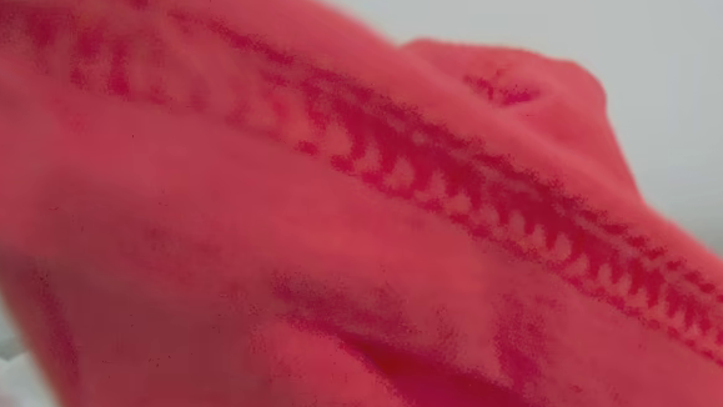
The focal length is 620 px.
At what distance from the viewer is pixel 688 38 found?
1.258 ft

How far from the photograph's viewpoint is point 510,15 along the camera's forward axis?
35.7cm

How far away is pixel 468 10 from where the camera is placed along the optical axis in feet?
1.16

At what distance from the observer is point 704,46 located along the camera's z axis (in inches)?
15.30

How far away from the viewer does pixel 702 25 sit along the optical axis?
0.38 meters

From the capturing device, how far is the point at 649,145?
0.42 m

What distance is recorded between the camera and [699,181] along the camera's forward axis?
0.45 m

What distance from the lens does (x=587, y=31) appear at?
36.9cm

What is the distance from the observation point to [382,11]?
346 mm
